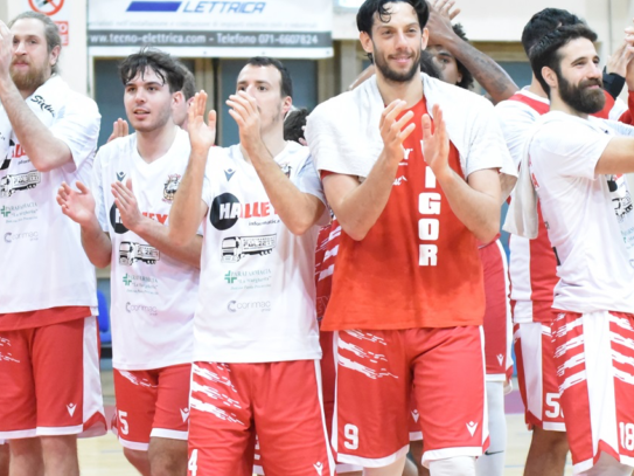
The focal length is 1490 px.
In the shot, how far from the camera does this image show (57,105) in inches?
210

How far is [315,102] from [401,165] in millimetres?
9790

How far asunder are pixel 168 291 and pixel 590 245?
1400 millimetres

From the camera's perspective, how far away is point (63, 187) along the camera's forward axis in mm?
4923

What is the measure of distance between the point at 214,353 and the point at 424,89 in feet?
3.36

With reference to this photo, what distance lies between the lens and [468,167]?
435 cm

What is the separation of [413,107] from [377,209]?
1.32 ft

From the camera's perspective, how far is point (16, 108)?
16.5ft

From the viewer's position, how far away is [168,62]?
507 centimetres

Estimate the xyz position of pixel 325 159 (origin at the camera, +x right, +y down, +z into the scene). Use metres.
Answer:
(0.02, -0.23, 4.37)

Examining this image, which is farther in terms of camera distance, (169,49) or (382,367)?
(169,49)

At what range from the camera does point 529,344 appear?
216 inches

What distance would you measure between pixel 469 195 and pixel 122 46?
31.6 ft

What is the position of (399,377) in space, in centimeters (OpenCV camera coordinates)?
(24, 41, 435)

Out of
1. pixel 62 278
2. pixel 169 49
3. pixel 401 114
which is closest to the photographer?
pixel 401 114

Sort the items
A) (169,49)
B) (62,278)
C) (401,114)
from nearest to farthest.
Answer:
1. (401,114)
2. (62,278)
3. (169,49)

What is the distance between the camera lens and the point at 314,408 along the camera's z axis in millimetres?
4543

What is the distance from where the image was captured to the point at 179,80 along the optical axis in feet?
17.0

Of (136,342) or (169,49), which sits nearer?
(136,342)

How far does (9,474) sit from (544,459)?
6.35ft

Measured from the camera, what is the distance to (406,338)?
434 centimetres

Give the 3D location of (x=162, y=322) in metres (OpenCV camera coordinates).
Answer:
(-0.51, 0.28, 4.96)

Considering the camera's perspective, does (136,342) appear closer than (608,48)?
Yes
